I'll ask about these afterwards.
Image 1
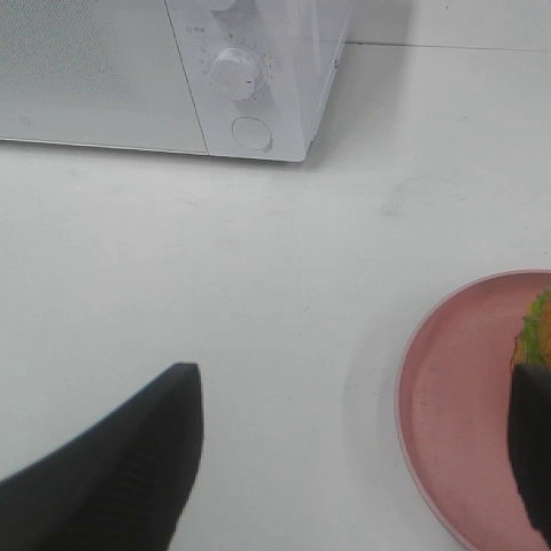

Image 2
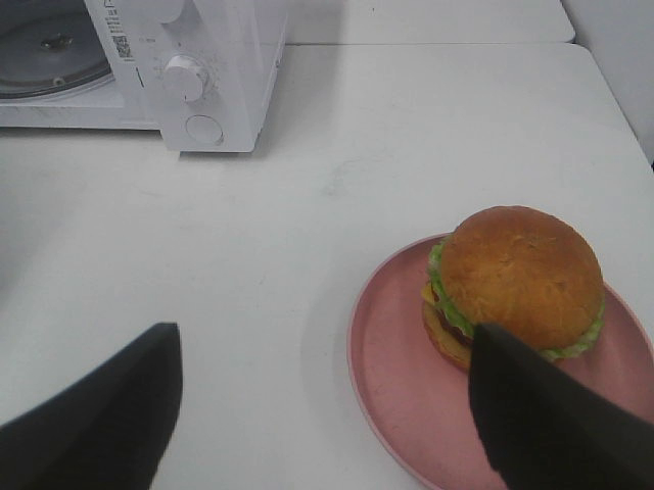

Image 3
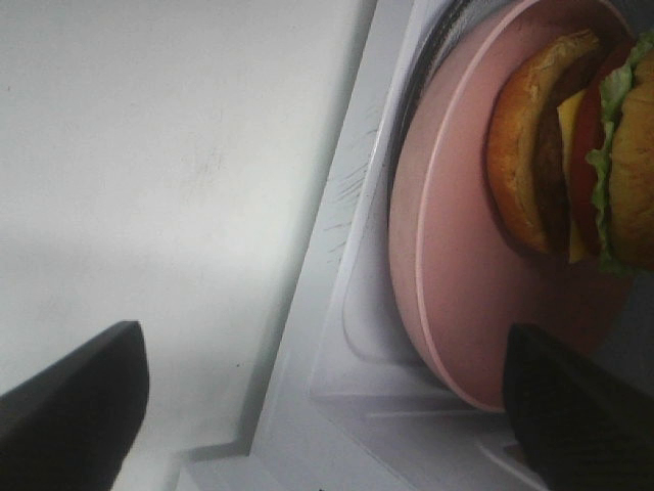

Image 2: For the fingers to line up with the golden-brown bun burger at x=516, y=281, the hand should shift 4.6 in right.
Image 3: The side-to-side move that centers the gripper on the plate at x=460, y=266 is 2.7 in right.
